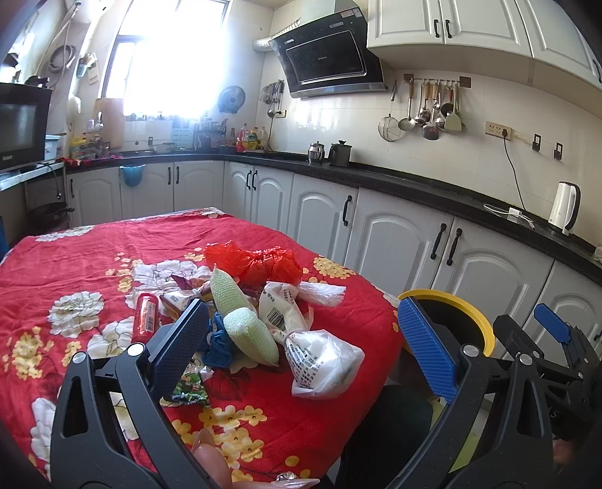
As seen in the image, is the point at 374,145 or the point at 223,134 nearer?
the point at 374,145

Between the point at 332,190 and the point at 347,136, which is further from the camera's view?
the point at 347,136

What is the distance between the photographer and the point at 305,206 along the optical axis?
1130 millimetres

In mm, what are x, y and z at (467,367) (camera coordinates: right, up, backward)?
(57, -44, -55)

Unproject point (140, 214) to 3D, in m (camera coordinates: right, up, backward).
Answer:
(-1.130, 0.176, -1.347)

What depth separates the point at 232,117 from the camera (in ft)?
6.722

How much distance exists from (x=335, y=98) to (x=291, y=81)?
45.4 centimetres

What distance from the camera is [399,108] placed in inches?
45.99

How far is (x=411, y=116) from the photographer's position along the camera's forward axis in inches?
44.21

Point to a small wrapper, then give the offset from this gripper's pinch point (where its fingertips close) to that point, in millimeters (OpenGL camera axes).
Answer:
[188,388], offset (-107, -107, -38)

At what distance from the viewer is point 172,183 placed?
1.457 metres

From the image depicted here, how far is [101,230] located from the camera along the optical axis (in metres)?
0.461

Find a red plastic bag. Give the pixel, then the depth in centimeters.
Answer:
(256, 260), 32.0 centimeters

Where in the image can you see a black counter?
(414,184)

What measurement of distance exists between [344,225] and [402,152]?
2.264 feet

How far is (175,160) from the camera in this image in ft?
4.686

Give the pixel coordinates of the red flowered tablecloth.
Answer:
(94, 248)

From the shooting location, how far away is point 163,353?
0.219 feet

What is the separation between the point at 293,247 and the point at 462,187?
104.8 cm

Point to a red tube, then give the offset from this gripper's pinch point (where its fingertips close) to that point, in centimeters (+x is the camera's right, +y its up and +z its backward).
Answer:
(145, 314), offset (-19.8, -6.1, -10.5)

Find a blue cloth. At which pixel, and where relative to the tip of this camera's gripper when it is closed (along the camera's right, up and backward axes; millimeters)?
(218,344), offset (-90, -80, -94)

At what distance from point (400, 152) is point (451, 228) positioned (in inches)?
31.22

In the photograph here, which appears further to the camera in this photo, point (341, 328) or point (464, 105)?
point (464, 105)
